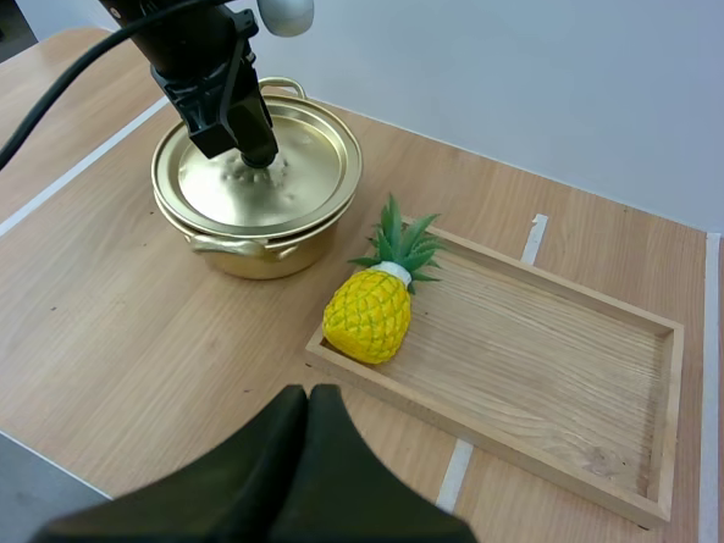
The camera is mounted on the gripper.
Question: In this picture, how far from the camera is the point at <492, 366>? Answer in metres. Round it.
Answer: 0.36 m.

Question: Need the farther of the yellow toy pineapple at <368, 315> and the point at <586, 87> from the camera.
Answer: The point at <586, 87> is deeper.

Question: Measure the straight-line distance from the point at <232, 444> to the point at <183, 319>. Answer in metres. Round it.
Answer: The distance is about 0.33 m.

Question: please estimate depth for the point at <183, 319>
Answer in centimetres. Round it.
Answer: The point at <183, 319> sits about 39 cm away.

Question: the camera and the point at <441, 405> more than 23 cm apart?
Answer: Yes.

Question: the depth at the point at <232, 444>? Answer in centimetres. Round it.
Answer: The camera is 8 cm from the point at <232, 444>.

